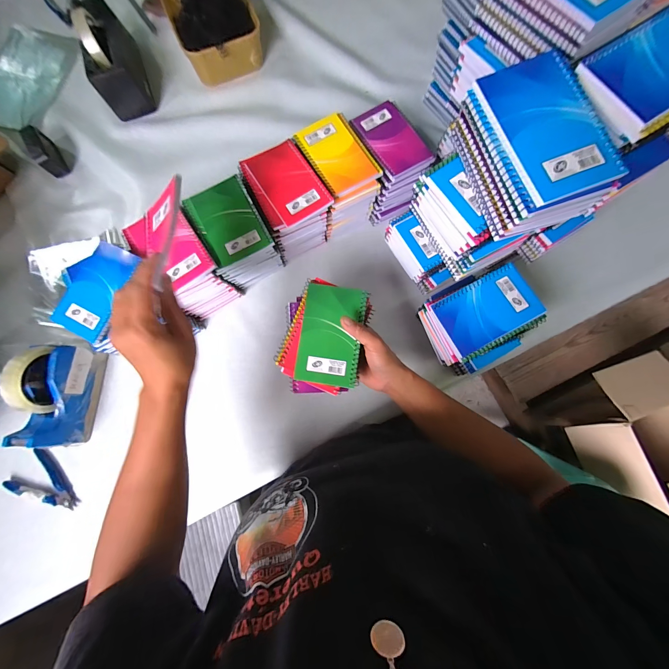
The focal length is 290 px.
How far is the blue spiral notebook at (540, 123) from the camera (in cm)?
24.9
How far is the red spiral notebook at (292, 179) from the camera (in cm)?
43.7
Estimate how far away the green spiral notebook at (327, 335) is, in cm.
38.1
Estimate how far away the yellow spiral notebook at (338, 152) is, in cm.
45.0
